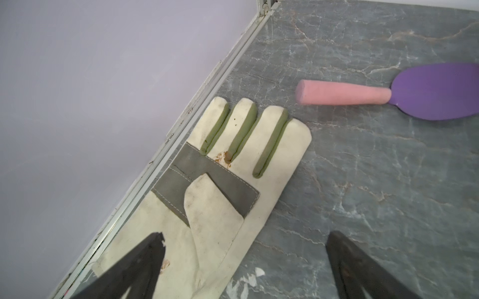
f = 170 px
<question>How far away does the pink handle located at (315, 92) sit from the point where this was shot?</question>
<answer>18.8 cm</answer>
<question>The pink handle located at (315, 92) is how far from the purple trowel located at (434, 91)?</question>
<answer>13.1 cm</answer>
